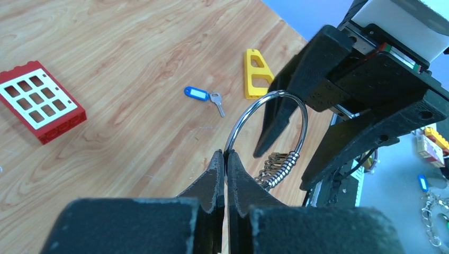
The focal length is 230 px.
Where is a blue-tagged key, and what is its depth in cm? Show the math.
Pixel: (192, 92)
Opposite edges: (184, 89), (209, 97)
Span in the image = √((209 − 184)² + (97 − 89)²) = 26 px
Actual span ≈ 4.9 cm
Depth = focal length × actual span / span in the image = 230 × 4.9 / 26 = 43.3 cm
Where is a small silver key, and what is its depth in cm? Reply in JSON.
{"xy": [215, 97], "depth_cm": 45.3}
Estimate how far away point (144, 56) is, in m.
0.423
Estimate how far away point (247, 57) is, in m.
0.517
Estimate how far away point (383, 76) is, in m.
0.158
